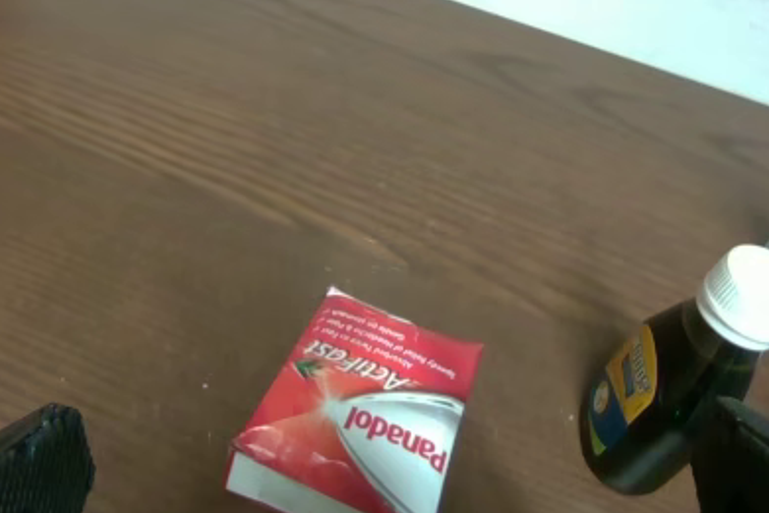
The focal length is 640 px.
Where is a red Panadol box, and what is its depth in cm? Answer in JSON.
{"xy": [343, 447], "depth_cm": 21.7}
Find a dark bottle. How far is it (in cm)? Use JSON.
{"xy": [683, 364], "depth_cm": 22.3}
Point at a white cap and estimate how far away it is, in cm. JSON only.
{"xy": [758, 299], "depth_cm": 20.3}
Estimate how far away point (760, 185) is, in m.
0.47
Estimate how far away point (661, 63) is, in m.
0.58
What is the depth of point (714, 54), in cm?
56.6
